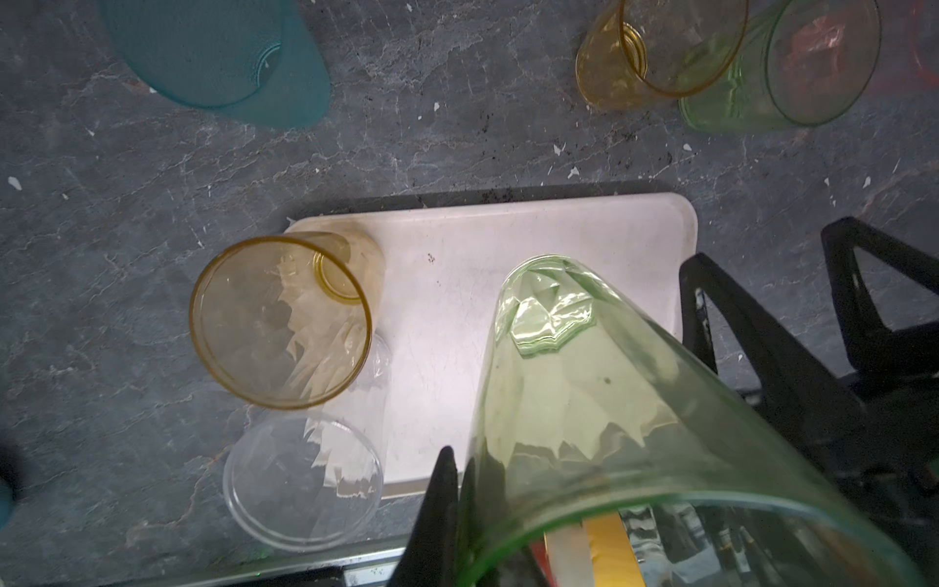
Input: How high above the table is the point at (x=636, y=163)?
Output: 0 mm.
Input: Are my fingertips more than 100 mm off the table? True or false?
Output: True.
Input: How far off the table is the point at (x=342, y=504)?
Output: 136 mm.
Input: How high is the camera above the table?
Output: 302 mm.
